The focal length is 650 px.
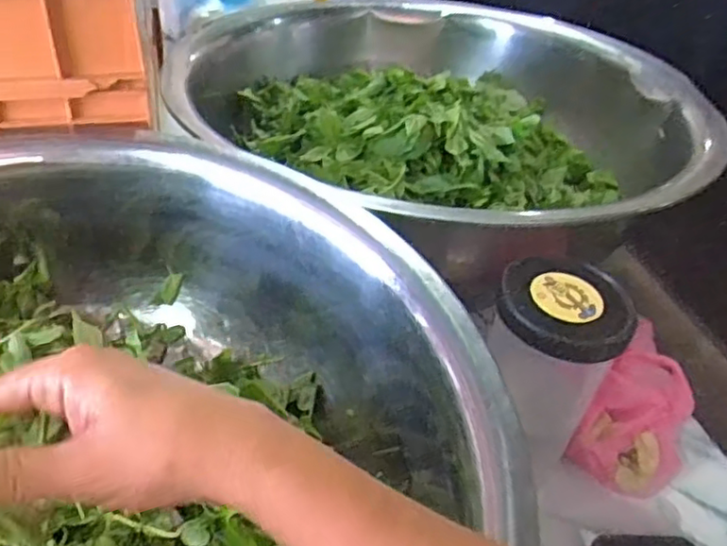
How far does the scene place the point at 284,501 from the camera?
257 millimetres

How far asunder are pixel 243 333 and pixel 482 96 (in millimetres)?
592

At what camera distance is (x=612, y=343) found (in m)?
0.439

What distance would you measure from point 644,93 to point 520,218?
0.421m

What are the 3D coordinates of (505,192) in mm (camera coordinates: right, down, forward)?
(140, -81, 664)

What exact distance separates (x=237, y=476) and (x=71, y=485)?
6.3 centimetres

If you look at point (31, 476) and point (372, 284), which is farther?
point (372, 284)

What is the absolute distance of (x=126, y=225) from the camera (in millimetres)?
590

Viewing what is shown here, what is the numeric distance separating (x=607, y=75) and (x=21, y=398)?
85.2 cm

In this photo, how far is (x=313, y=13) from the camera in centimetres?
86.6

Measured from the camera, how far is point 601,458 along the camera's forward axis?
0.537 metres

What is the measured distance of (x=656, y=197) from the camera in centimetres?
58.8

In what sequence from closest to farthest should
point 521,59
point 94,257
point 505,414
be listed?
point 505,414
point 94,257
point 521,59

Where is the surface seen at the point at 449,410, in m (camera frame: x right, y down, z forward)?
(0.055, 0.088, 0.427)

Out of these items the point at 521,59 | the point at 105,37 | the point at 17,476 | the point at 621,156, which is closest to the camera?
the point at 17,476

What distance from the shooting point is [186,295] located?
594mm

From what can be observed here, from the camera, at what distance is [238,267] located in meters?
0.569

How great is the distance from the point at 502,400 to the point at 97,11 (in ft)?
1.356

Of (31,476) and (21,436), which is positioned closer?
(31,476)

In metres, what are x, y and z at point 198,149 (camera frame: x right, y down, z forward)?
(-0.140, -0.105, 0.543)

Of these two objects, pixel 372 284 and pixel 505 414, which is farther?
pixel 372 284

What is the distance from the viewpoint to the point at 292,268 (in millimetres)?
540

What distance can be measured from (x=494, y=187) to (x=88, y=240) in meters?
0.399
